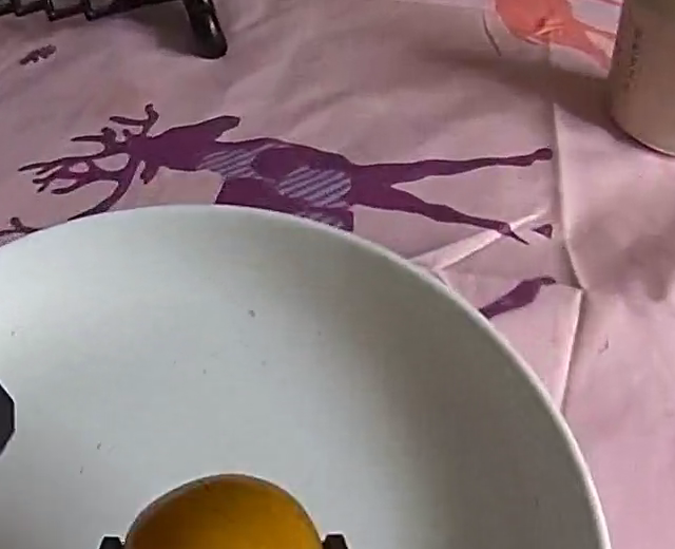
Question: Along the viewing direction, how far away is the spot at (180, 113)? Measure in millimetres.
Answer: about 319 mm

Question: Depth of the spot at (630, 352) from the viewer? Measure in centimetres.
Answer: about 20.7 cm

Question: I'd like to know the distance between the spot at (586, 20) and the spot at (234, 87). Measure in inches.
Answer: about 9.4 in

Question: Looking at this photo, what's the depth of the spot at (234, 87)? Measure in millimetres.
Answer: about 336 mm

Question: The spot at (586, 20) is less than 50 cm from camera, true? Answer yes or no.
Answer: yes

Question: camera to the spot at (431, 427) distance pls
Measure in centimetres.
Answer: about 18.0 cm

